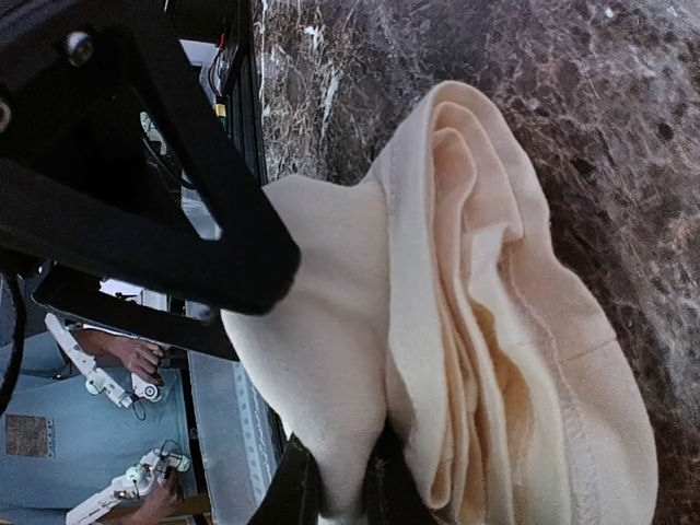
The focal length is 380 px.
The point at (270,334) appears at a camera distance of 0.077 m.
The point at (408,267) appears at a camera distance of 0.074 m.
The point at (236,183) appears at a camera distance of 0.066 m.
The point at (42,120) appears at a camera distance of 0.053 m.
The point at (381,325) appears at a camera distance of 0.079 m.
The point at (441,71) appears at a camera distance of 0.089 m.
